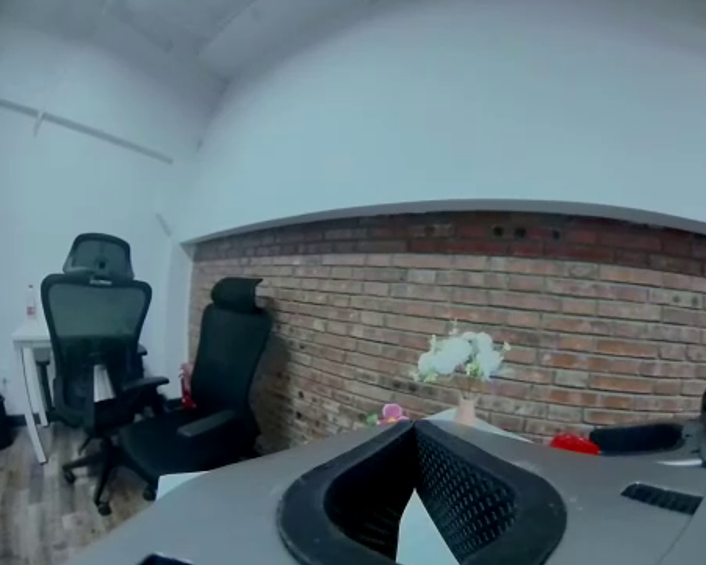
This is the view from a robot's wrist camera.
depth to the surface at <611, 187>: 39.4 centimetres
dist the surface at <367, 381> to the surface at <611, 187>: 106.9 centimetres
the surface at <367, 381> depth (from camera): 90.8 centimetres
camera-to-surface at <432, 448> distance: 8.2 centimetres
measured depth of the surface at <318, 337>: 107.8 centimetres
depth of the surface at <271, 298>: 130.0 centimetres
